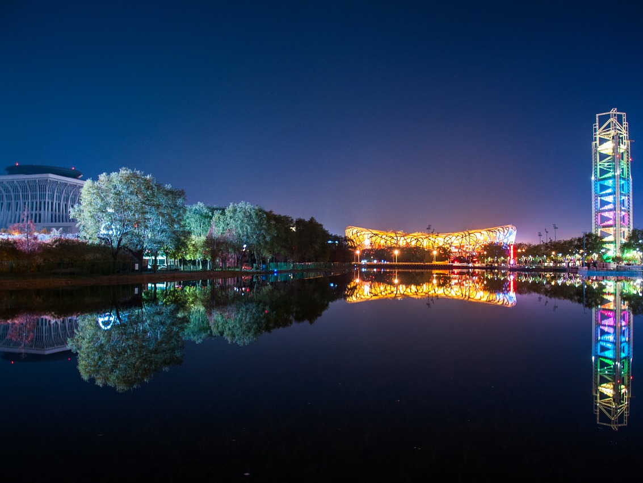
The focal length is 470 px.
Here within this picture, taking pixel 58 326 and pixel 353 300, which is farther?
pixel 353 300

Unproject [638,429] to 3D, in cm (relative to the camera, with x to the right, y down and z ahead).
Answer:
(340, 201, 500)

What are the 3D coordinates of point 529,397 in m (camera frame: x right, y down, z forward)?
(2.70, 2.02, 6.05)

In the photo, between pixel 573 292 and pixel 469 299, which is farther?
pixel 573 292

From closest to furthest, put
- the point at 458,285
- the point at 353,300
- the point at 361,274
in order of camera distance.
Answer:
1. the point at 353,300
2. the point at 458,285
3. the point at 361,274

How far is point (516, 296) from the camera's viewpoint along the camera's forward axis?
22.8 m

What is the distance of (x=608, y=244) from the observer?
78.4 m

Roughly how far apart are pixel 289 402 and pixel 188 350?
3.83 m

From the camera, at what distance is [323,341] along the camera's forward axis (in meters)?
10.2

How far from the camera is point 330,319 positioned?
14068 millimetres

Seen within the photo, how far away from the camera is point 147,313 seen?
14610mm

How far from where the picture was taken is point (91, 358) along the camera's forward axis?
8305 mm

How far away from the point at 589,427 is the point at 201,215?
52823 mm

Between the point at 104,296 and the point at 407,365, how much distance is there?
17.8 meters

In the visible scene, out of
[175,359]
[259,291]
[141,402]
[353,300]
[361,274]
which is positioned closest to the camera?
[141,402]

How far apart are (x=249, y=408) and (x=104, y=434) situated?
1.59m

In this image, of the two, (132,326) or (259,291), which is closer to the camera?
(132,326)

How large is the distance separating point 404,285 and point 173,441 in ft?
99.0

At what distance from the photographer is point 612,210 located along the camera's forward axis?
7937cm

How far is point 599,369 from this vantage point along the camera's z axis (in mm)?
7558

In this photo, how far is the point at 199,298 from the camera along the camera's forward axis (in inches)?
819

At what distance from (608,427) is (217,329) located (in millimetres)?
8743

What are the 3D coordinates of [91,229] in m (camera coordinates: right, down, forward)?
(-16.13, -0.85, 33.10)
